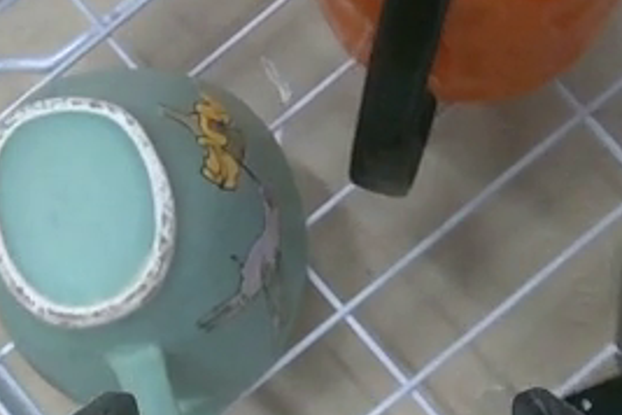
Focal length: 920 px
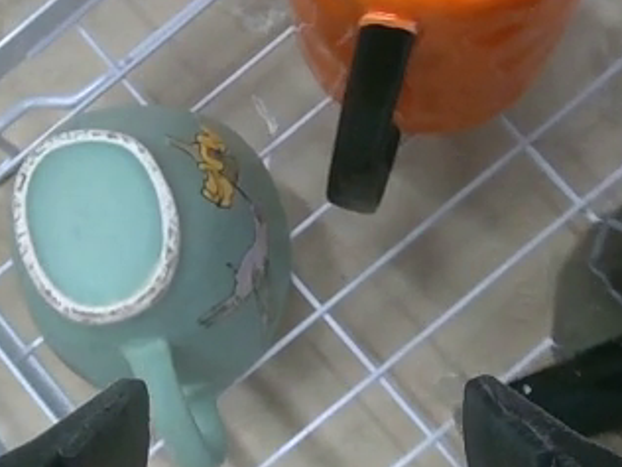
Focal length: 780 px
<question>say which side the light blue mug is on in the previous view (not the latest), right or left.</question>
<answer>left</answer>
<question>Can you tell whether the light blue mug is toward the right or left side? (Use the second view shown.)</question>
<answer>left</answer>
